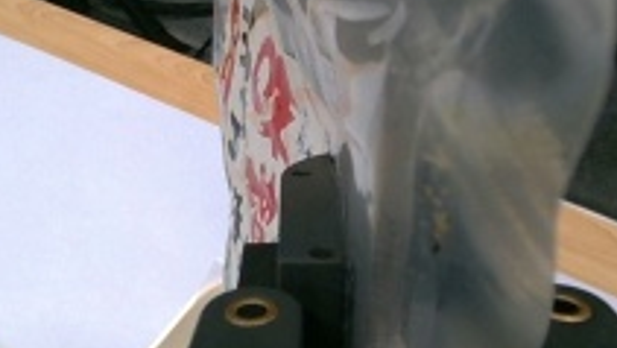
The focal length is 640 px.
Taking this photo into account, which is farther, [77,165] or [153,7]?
[153,7]

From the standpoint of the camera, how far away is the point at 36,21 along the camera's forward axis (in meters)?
0.572

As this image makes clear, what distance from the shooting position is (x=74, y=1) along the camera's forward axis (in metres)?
1.590

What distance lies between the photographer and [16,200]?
1.346ft

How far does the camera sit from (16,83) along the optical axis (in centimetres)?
49.1

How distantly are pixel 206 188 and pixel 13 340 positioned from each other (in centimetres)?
14.5

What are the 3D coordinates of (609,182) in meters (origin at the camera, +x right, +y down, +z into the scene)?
(0.651, 0.019, 1.367)

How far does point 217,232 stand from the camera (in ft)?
1.310

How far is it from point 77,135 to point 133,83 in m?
0.077

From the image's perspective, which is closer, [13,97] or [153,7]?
[13,97]

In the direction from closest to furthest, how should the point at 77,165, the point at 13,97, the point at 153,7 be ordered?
the point at 77,165 < the point at 13,97 < the point at 153,7

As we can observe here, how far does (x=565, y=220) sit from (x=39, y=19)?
1.568ft

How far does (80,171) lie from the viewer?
1.409 feet

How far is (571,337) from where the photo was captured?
0.068m

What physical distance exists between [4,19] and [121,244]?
308 millimetres

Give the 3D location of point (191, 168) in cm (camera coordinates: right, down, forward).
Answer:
(-8.0, -0.4, 43.5)

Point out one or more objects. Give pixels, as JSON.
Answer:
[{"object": "bag", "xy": [425, 106]}]

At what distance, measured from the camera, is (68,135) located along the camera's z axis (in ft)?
1.485
